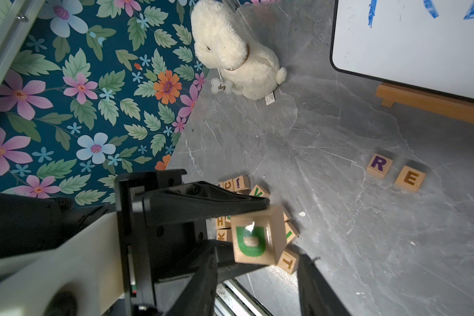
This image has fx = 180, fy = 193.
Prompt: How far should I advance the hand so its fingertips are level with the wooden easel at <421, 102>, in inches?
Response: Roughly 9.1 inches

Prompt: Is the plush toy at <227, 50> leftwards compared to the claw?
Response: Yes

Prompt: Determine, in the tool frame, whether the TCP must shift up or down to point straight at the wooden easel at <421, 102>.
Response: Up

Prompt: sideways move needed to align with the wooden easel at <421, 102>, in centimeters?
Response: Right 26.0 centimeters

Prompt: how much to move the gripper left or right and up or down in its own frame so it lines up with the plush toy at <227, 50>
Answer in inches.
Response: Left 1.8 inches / up 4.1 inches

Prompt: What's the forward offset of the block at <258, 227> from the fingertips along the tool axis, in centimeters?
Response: Roughly 2.2 centimeters

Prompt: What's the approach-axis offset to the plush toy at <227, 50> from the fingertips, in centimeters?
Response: Roughly 31.4 centimeters

